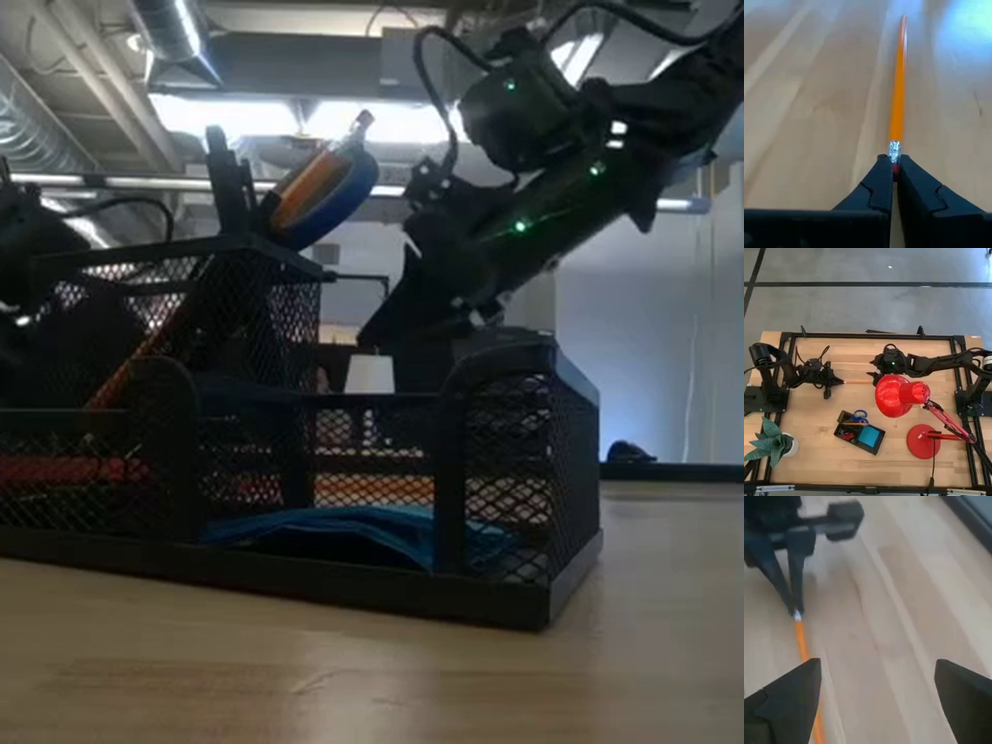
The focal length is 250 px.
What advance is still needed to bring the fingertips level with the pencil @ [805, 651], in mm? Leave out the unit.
117
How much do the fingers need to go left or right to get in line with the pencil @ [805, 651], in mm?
60 to the left
